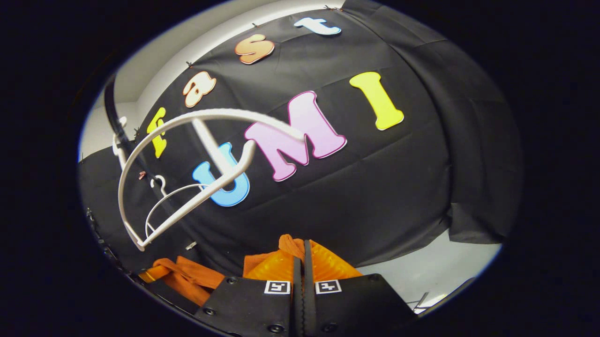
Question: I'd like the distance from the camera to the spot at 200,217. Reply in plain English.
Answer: Estimated at 720 mm.

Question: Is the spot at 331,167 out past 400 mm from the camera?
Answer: yep

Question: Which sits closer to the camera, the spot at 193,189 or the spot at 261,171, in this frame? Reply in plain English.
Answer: Pretty sure it's the spot at 261,171.

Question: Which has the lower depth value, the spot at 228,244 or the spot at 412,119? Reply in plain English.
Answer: The spot at 412,119, I think.

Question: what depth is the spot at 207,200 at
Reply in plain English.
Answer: The camera is 680 mm from the spot at 207,200.

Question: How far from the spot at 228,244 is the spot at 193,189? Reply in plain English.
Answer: Just about 432 mm.

